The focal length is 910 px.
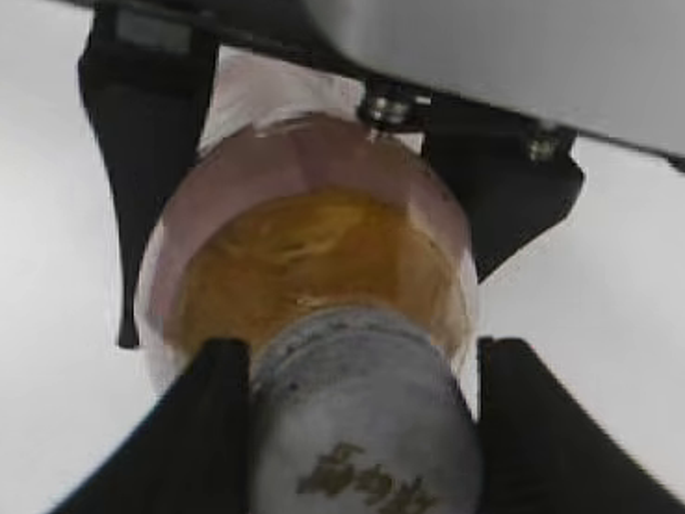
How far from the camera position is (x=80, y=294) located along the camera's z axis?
0.323 m

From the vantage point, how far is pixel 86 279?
0.322m

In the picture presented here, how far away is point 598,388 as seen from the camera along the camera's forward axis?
38.0 cm

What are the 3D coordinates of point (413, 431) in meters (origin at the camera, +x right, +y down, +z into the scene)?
(0.008, 0.020, 0.106)

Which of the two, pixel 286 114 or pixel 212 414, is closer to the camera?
pixel 212 414

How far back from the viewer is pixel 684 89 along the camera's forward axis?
0.323ft

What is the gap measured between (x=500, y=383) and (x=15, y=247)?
24.6 centimetres

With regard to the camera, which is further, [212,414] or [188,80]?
[188,80]

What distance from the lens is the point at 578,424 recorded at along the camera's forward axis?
9.5 centimetres

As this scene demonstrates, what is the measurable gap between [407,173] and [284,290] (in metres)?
0.033

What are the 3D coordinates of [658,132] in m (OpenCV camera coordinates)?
(0.036, -0.014, 0.103)

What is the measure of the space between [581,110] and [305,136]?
6.5 centimetres

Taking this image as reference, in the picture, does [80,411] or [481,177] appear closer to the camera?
[481,177]

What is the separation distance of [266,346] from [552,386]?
1.57 inches

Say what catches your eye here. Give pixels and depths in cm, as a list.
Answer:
- light-grey cap (362, 470): 10.7 cm

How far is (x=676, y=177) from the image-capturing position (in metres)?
0.359

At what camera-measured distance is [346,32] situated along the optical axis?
0.096m

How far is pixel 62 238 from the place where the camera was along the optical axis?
31.6 cm
